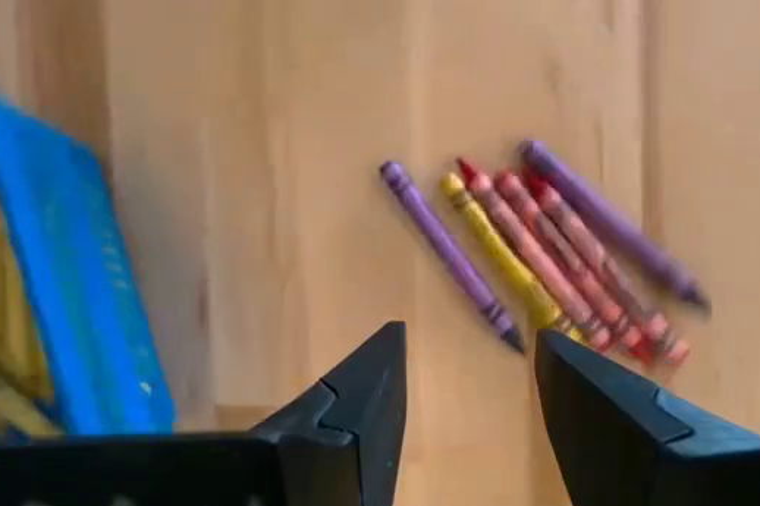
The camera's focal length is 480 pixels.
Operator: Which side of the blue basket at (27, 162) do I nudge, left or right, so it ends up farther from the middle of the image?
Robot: right
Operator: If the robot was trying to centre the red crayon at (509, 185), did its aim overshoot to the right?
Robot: no
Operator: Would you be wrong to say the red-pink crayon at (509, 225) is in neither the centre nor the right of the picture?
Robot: yes
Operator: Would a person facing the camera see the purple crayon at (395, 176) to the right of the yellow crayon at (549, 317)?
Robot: yes
